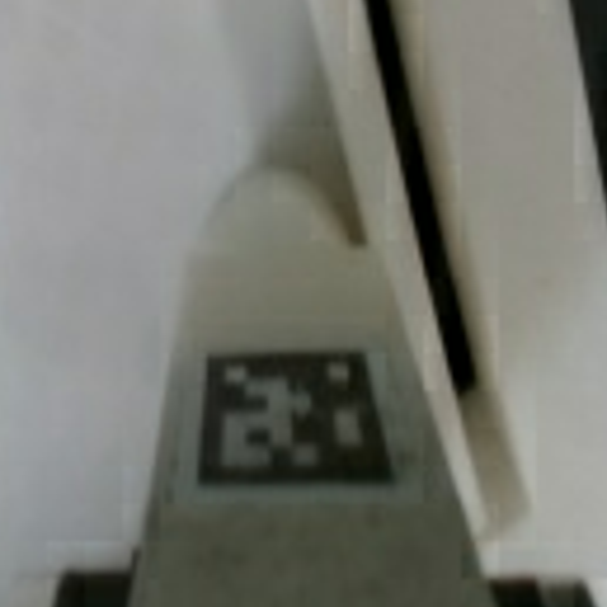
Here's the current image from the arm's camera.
How far back from the lens is the spot at (x=449, y=44)?
[A] 11.1 cm [B] 5.4 cm [C] 2.6 cm
Answer: A
From where the camera sits, does the spot at (x=472, y=176) lie nearer than the spot at (x=72, y=345)?
[A] Yes [B] No
Answer: A
If I'm looking through this camera, how far away is the spot at (x=87, y=105)?
[A] 48.1 cm [B] 91.7 cm [C] 13.3 cm [D] 25.3 cm
Answer: C
Looking at this photo, what's the depth of the spot at (x=124, y=242)?
[A] 8.3 cm [B] 13.8 cm [C] 5.0 cm
Answer: B
what depth is the spot at (x=171, y=270) at
[A] 2.9 cm [B] 8.3 cm [C] 14.0 cm [D] 4.9 cm
Answer: C
How much distance lies between the spot at (x=87, y=105) and the spot at (x=171, y=270), point to point?
[A] 0.5 cm [B] 4.8 cm [C] 2.3 cm [D] 1.1 cm
Answer: C
